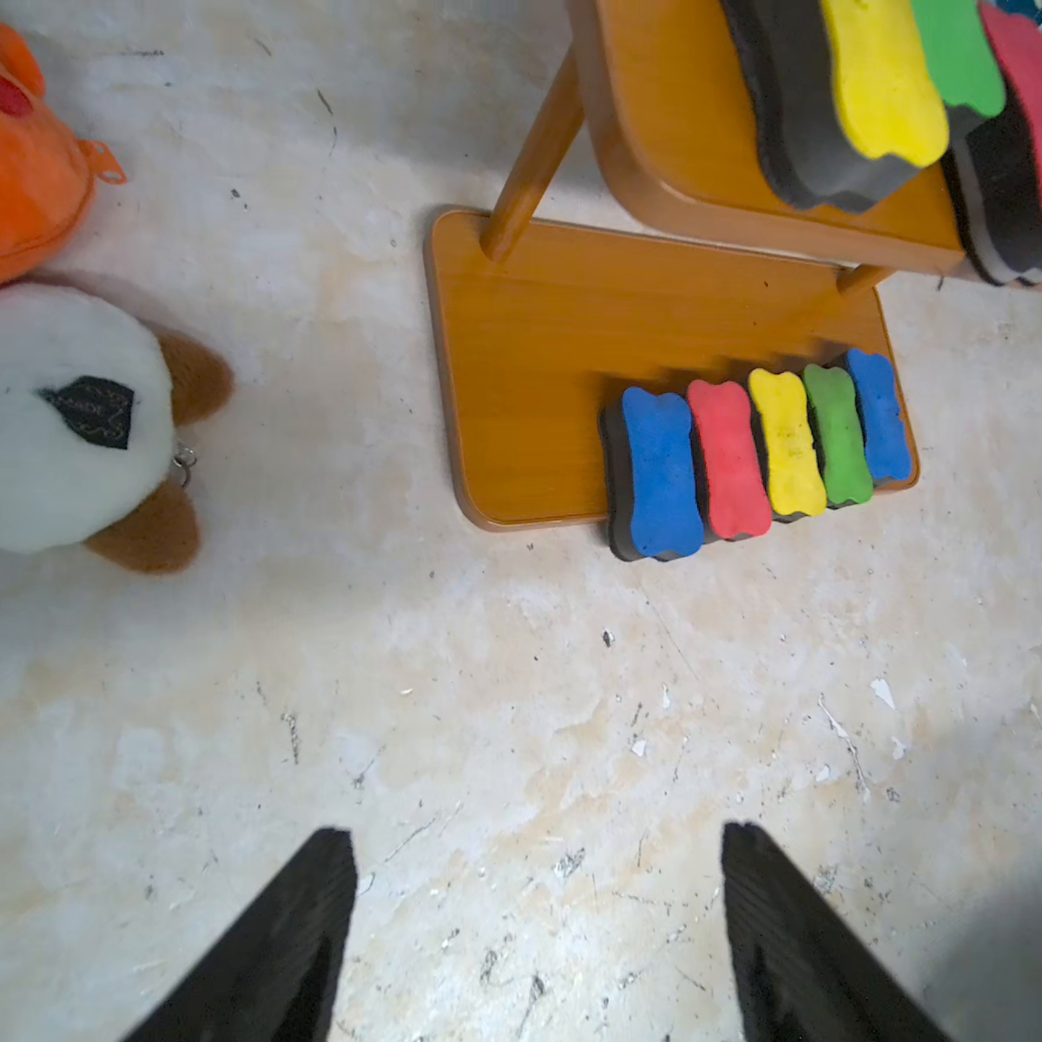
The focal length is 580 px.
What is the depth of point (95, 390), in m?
0.168
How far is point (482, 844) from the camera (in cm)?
22.1
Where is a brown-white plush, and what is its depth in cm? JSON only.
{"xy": [23, 403], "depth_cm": 15.8}
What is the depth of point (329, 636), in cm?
21.3
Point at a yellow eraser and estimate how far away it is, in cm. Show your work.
Pixel: (775, 388)
Endpoints: (773, 374), (801, 514)
Size in pixels = sqrt((801 - 773)^2 + (514 - 374)^2) = 143 px
Actual size ≈ 6.8 cm
Distance from the camera = focal length * actual size / size in pixels = 580 * 6.8 / 143 = 27.6 cm
